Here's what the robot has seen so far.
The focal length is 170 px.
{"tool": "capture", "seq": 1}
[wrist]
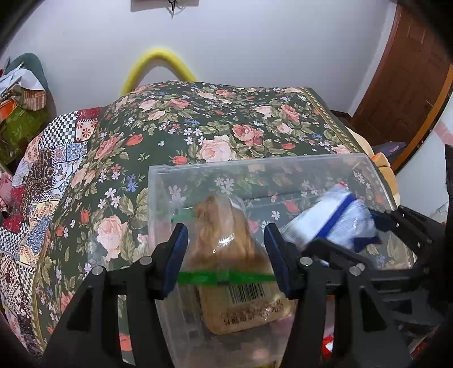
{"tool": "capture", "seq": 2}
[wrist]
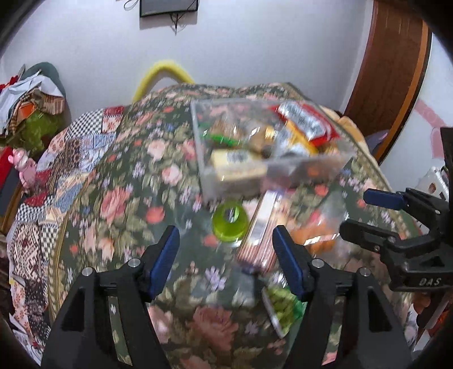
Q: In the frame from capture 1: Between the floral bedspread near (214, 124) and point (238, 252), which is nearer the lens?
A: Point (238, 252).
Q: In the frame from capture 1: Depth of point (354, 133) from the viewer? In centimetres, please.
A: 35.7 cm.
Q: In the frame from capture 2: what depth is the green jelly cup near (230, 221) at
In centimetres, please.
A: 19.3 cm.
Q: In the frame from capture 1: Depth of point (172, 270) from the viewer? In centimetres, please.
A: 7.5 cm.
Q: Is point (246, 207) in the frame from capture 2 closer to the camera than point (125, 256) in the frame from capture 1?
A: No.
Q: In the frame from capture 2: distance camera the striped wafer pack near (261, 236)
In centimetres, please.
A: 18.9 cm.
